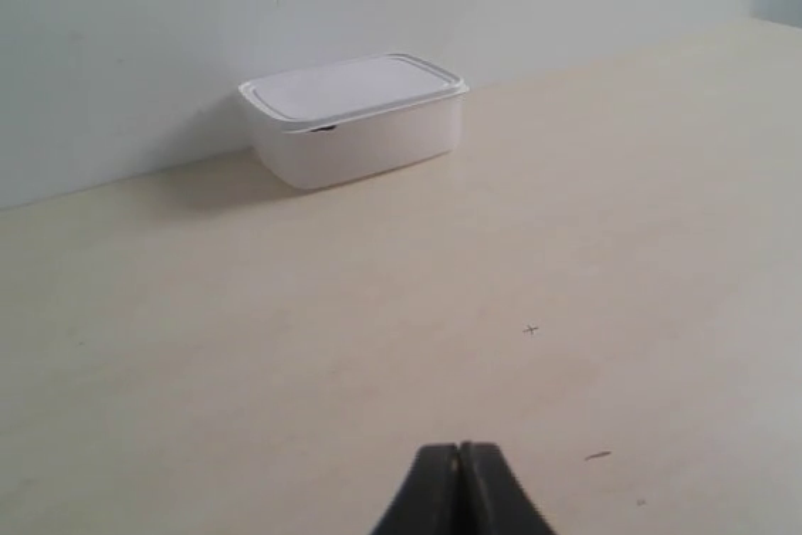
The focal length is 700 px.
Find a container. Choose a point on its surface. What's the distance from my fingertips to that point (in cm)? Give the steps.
Where the fingertips would meet: at (461, 495), depth ~ 12.0 cm
Container: at (356, 119), depth ~ 58.0 cm
Ahead = object depth - fingertip depth = 58.0 - 12.0 = 46.0 cm
Right of the fingertips ~ -8.0 cm
Down from the fingertips ~ -18.9 cm
Total distance = sqrt(ahead**2 + right**2 + down**2) = sqrt(46.0**2 + (-8.0)**2 + (-18.9)**2) = 50.4 cm
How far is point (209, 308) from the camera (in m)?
0.464
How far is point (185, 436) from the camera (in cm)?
37.0
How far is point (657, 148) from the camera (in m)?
0.652
